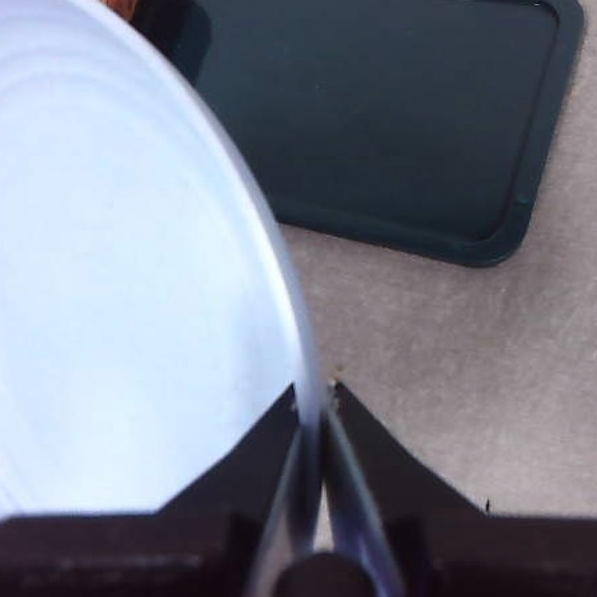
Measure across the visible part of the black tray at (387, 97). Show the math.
Actual size ≈ 25.0 cm
Opposite edges: (153, 43), (552, 135)
Size in pixels = √((552 - 153)² + (135 - 43)²) = 409 px
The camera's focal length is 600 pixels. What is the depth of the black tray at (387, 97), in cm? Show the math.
Depth = focal length · actual size / size in pixels = 600 · 25.0 / 409 = 36.7 cm
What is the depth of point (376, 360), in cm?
31.3
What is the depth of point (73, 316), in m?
0.182
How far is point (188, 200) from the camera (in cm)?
14.6
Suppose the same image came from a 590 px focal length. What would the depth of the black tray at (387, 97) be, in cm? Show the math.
Depth = focal length · actual size / size in pixels = 590 · 25.0 / 409 = 36.1 cm
